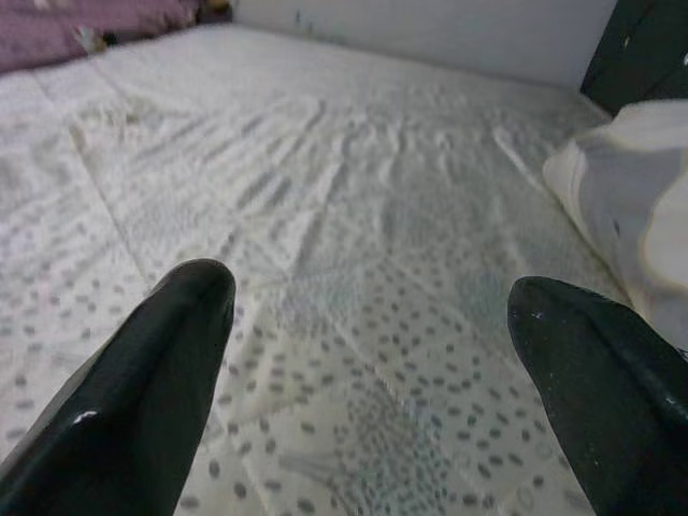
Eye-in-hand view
**Question:** How far away does the point at <398, 204> sit from the point where this was shot?
**Answer:** Approx. 49.9 cm

**Question:** how far away is the point at <323, 198> from the camera in this shot
**Answer:** Approx. 48.2 cm

**Question:** Is the point at <297, 155> or the point at <317, 71> the nearer one?
**Answer:** The point at <297, 155>

**Question:** How far into the scene is the point at <575, 342>, counting from the camera?
**Answer:** Approx. 7.7 cm

